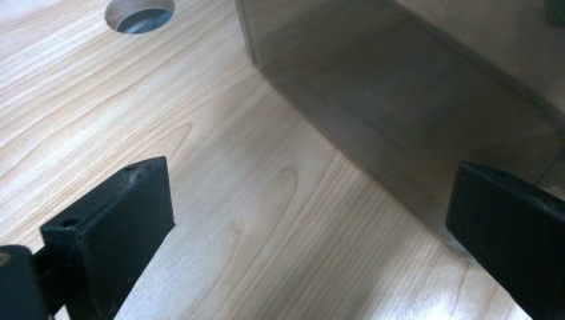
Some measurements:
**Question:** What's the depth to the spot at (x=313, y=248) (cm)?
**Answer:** 14.3 cm

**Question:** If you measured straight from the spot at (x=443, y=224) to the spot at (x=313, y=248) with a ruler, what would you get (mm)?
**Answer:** 63 mm

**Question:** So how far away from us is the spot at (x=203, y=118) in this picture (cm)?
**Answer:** 17.7 cm

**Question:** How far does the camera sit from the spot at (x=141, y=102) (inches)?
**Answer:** 7.2 in

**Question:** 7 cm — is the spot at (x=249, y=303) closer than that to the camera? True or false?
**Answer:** false

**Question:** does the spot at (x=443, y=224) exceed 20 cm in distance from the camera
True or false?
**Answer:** false

